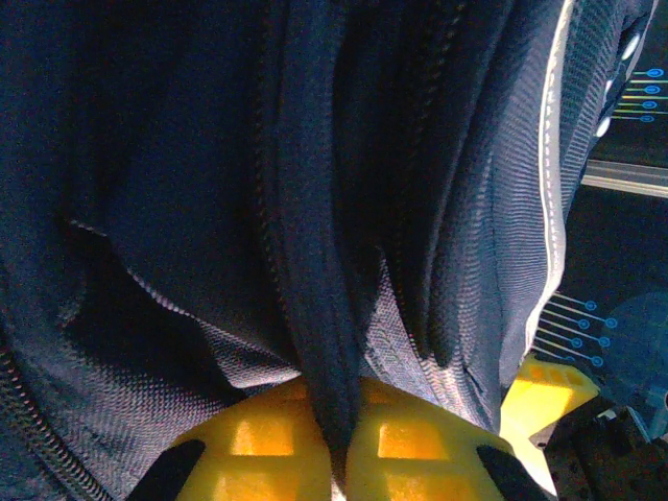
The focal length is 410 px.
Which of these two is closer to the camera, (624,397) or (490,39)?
(490,39)

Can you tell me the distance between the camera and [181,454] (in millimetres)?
60

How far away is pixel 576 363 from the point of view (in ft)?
2.42

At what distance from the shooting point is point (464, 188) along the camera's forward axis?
7.5 cm

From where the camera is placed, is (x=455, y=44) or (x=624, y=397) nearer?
(x=455, y=44)

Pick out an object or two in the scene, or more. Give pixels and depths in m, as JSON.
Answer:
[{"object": "backpack fabric", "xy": [336, 418], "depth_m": 0.073}]

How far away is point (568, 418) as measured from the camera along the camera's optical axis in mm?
255

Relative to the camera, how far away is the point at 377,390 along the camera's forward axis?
0.266ft

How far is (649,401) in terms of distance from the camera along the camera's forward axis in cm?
67.2

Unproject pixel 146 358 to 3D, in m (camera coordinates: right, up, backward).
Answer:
(-0.041, -0.024, -0.088)

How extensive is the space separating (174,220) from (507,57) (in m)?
0.07

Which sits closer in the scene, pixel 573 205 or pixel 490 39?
pixel 490 39

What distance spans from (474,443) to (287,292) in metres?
0.04

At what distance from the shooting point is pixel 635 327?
707mm

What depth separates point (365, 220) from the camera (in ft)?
0.27

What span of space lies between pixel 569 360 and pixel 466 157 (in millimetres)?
819

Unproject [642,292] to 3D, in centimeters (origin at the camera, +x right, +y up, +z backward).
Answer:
(54.8, -7.6, -71.4)
